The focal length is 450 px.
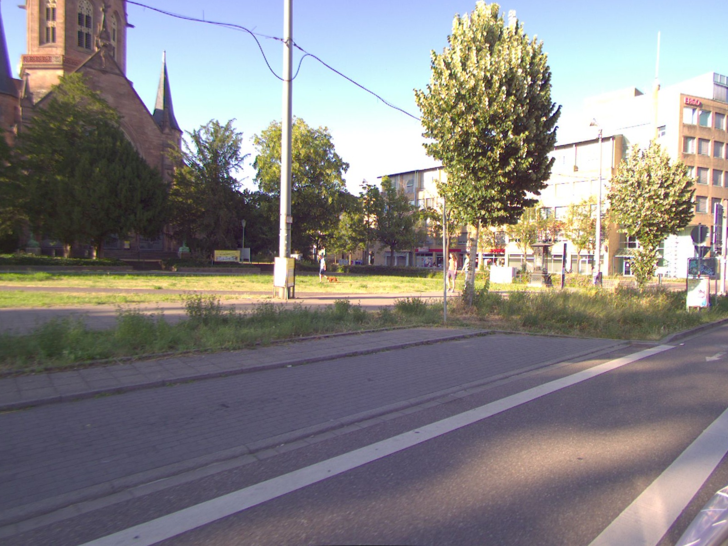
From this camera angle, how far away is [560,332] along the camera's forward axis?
32.4 feet

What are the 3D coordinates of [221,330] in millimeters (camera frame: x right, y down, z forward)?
(-2478, 957, 7890)

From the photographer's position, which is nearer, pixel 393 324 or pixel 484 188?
pixel 393 324

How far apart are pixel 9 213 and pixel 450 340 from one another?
1540 inches

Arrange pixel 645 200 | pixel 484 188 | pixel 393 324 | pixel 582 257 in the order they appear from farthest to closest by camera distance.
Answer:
pixel 582 257 → pixel 645 200 → pixel 484 188 → pixel 393 324

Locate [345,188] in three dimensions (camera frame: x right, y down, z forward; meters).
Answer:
(-1.97, -8.73, 48.15)

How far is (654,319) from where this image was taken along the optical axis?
11.1 m

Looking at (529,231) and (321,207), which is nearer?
(321,207)

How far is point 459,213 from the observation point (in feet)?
42.0

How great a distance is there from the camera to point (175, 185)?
4702 cm

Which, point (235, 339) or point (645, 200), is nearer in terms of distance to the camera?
point (235, 339)

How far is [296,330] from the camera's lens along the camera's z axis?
8.30m

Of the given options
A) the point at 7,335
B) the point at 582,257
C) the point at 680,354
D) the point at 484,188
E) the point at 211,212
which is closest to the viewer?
the point at 7,335

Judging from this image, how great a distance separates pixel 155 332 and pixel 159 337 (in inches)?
11.9

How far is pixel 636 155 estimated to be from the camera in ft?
68.8

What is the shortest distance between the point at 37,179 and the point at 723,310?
43.0 m

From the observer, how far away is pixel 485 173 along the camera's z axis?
11115 mm

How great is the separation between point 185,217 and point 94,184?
922cm

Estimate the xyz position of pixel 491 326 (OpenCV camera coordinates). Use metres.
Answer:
(2.94, 1.19, 10.40)

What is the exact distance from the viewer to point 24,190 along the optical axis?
33.1 m

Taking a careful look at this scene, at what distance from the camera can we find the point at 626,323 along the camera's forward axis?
11267mm

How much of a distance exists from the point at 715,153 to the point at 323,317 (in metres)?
67.0

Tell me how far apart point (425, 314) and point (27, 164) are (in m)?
39.8
